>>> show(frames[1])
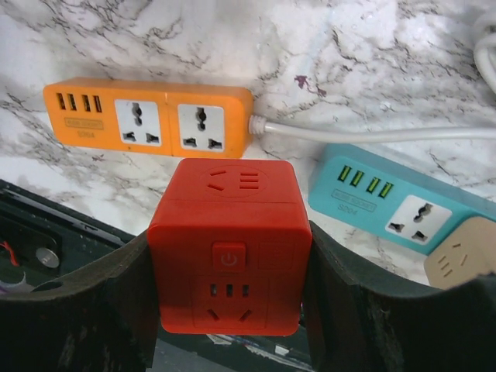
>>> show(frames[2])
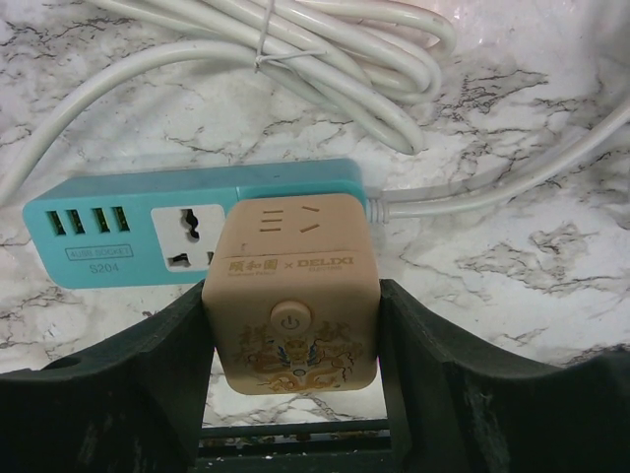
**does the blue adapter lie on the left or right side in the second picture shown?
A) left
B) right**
A

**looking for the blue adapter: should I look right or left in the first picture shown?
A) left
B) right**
B

